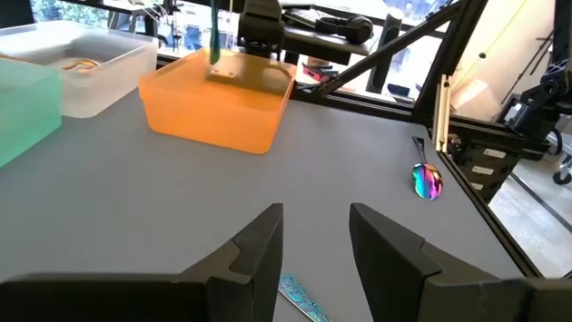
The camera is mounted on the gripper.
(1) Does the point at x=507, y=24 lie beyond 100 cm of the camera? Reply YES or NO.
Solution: YES
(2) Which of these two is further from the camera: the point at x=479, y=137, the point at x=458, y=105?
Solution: point at x=458, y=105
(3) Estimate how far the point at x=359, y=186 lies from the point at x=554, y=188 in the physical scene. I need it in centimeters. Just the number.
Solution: 282.2
